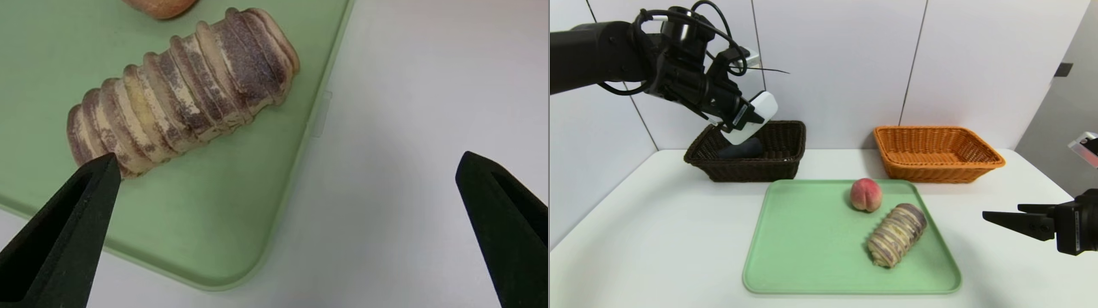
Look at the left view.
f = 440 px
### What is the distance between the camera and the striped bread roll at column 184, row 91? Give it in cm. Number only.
25.7

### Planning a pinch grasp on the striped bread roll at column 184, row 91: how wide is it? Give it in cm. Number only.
6.2

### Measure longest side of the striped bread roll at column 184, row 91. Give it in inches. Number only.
5.8

